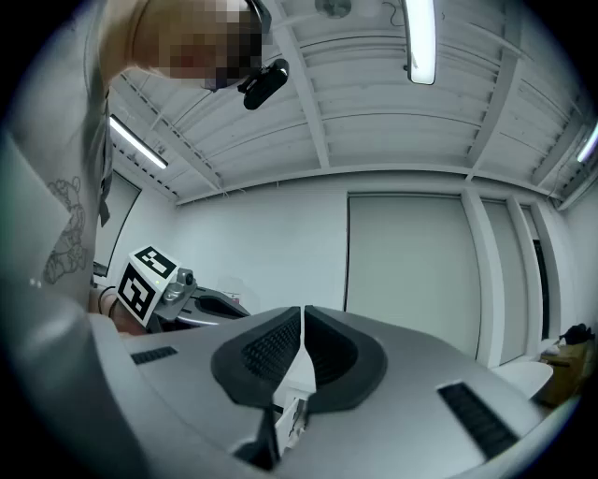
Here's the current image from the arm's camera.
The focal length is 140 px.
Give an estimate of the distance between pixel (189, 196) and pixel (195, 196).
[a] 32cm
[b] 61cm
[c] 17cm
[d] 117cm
a

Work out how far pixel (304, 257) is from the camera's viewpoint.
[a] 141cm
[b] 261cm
a

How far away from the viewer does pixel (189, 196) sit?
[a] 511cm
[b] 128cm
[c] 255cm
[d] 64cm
c

